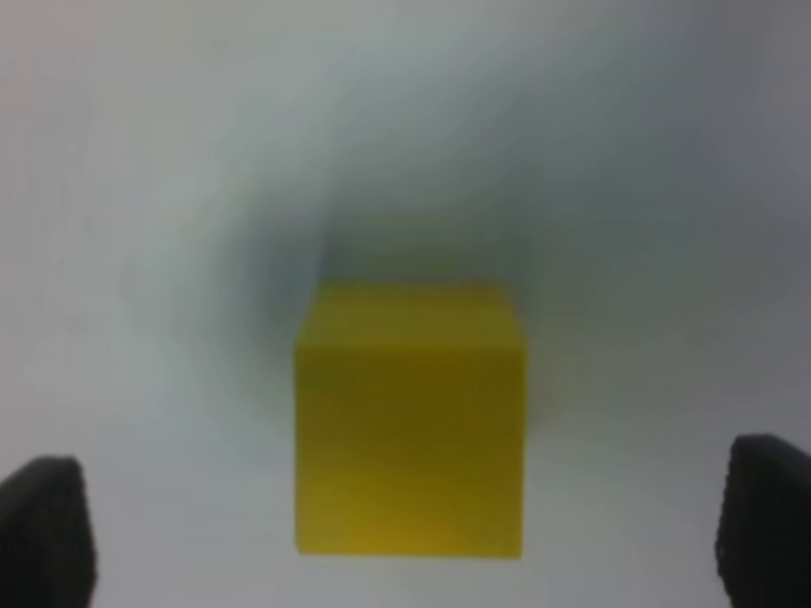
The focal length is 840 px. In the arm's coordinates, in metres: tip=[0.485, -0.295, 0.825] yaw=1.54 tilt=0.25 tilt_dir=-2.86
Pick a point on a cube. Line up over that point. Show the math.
Cube: pixel (411, 388)
Spot straight below the gripper: (389, 421)
Offset right in the image ≈ 0.004 m
Offset up in the image ≈ 0.006 m
Image right, in the arm's axes = (cos(yaw), sin(yaw)) = (cos(1.54), sin(1.54)) = (0.031, 1.000)
Image up, in the arm's axes = (-sin(yaw), cos(yaw)) = (-1.000, 0.031)
Move = offset right · image right + offset up · image up = 0.004 · (0.031, 1.000) + 0.006 · (-1.000, 0.031) = (-0.006, 0.004) m
Target = tip + move = (0.485, -0.295) + (-0.006, 0.004) = (0.479, -0.291) m
Distance to move = √((-0.006)² + 0.004²) = 0.007 m
Already lined up (within 0.02 m)? 0.007 < 0.02, so yes
